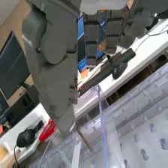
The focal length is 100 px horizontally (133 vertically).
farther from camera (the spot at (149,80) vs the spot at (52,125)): the spot at (52,125)
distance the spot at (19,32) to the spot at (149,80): 326 cm
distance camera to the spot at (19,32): 269 cm
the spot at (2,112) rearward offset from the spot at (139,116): 100 cm
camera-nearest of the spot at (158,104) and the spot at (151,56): the spot at (158,104)
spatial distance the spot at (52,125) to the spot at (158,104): 61 cm
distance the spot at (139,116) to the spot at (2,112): 147 cm
